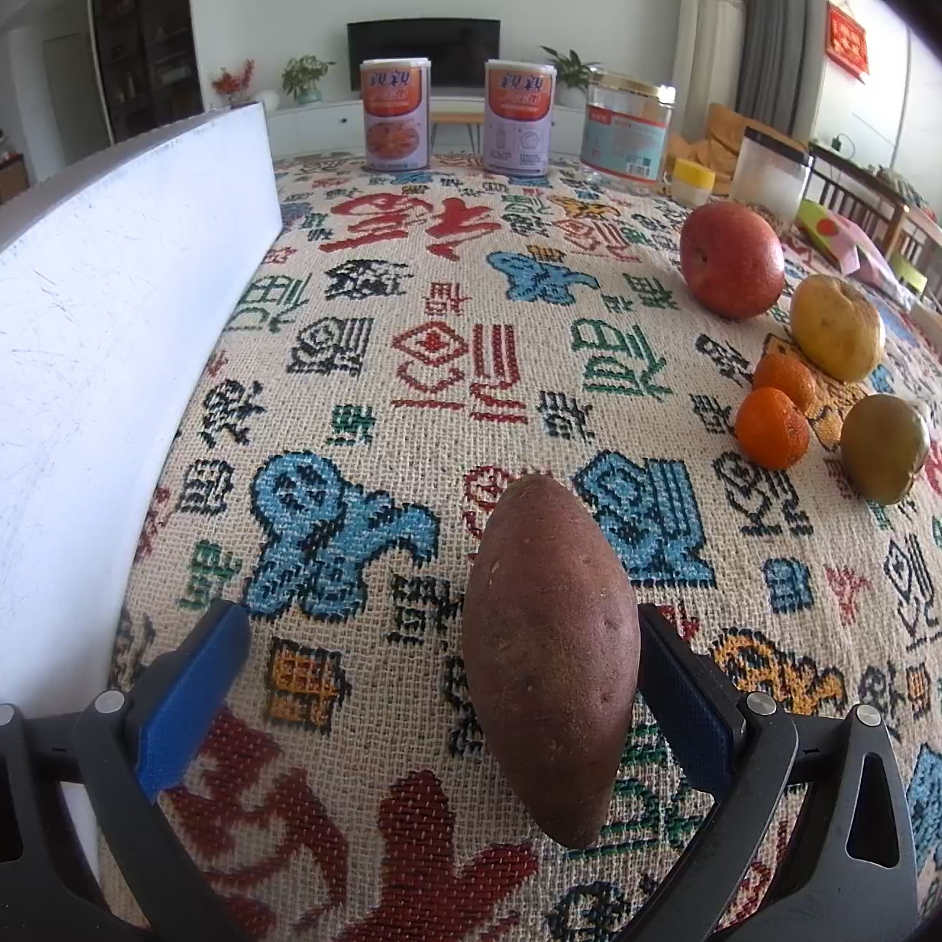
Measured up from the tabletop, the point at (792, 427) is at 0.9 inches.
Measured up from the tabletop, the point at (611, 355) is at 0.0 inches.
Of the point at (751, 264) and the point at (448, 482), the point at (751, 264) is higher.
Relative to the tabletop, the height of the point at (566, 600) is 1.5 inches.
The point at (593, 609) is 1.5 inches above the tabletop.
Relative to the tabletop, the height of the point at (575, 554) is 1.5 inches.
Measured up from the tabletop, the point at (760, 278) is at 1.5 inches.
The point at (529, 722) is 1.2 inches above the tabletop.
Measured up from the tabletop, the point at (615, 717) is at 1.2 inches.
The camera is 4.5 inches above the tabletop.
